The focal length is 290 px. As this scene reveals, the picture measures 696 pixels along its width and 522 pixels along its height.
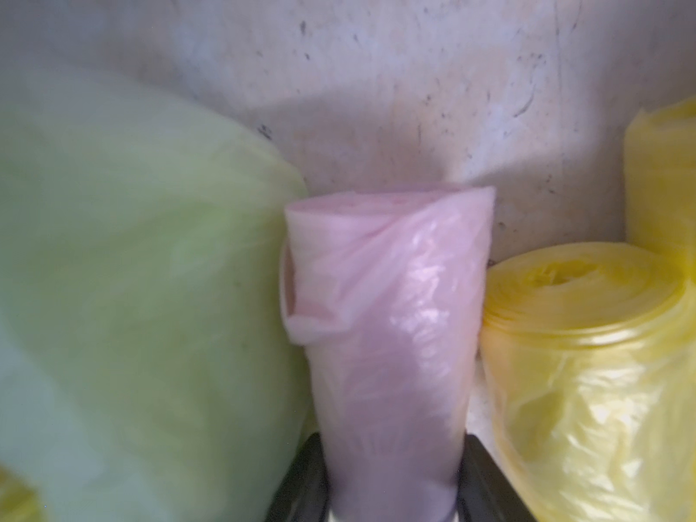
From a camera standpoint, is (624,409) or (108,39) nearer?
(624,409)

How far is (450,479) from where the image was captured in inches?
2.76

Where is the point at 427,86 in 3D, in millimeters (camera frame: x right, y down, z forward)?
(22, -44, 79)

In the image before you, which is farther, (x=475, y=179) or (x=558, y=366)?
(x=475, y=179)

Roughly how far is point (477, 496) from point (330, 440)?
0.128ft

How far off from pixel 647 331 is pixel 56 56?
15.0cm

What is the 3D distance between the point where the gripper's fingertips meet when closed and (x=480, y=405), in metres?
0.045

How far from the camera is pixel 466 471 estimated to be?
73 mm

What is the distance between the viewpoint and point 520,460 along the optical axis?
0.237 ft

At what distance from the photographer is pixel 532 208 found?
8.6 cm

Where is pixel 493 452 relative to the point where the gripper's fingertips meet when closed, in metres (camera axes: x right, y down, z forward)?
(0.050, 0.022, 0.024)

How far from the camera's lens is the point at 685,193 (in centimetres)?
5.5

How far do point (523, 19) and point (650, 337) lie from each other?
0.078m

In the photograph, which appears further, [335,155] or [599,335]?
[335,155]

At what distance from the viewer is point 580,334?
0.058 m

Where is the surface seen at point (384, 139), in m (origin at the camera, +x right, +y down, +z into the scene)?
(0.011, -0.032, 0.083)

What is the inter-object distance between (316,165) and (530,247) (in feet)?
0.237

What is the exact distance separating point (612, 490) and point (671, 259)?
0.056 meters

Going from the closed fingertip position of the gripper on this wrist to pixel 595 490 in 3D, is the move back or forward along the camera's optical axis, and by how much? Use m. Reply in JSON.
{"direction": "back", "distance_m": 0.028}

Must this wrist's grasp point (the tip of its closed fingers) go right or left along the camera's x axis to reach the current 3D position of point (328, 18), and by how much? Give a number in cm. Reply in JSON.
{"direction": "left", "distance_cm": 1.7}

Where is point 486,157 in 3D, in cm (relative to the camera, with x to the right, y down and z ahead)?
(4.1, -2.8, 8.3)

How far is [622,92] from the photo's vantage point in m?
0.075

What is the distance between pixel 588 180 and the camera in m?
0.082

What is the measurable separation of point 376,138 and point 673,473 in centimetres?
11.3

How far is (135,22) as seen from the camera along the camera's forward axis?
0.080 metres
